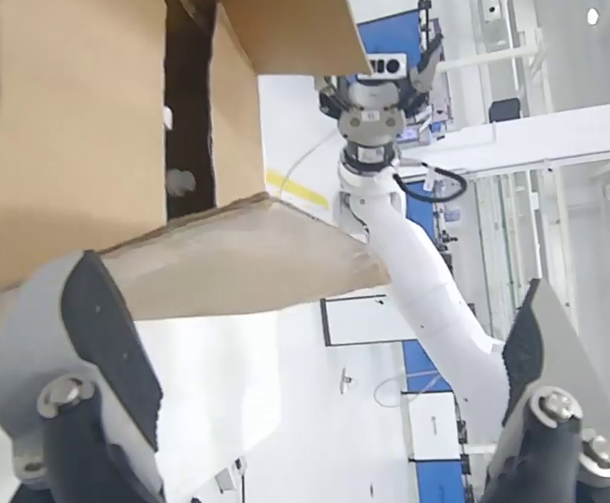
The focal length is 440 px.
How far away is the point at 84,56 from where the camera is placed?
199 mm

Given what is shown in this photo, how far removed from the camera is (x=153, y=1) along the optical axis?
24.9 centimetres

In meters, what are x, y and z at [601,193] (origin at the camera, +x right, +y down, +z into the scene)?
(4.275, -0.849, 6.053)

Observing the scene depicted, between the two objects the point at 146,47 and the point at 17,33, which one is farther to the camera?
the point at 146,47

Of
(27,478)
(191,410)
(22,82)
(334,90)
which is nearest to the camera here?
(27,478)

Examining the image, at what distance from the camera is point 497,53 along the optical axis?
5.843 metres

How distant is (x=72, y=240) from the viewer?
184mm

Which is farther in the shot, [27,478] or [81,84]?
[81,84]

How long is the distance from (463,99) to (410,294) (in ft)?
20.782

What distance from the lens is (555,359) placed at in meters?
0.092

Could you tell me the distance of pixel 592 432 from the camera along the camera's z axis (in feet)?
0.253

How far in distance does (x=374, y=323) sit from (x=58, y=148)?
316.9 centimetres

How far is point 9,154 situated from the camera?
0.162 meters

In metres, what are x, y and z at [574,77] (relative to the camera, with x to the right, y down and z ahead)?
(3.618, -2.355, 5.666)

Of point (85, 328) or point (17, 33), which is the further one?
point (17, 33)

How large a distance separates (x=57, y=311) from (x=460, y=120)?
6.713m

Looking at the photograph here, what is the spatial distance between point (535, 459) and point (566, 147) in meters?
5.881

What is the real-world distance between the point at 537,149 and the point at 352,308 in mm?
3476

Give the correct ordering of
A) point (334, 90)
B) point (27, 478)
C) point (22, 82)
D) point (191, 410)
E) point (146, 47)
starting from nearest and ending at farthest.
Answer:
point (27, 478), point (22, 82), point (146, 47), point (334, 90), point (191, 410)

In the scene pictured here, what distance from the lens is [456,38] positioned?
19.250ft

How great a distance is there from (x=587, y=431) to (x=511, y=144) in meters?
5.902

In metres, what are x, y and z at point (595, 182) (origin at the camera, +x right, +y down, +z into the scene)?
(4.194, -1.009, 6.079)

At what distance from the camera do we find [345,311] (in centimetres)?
328.4
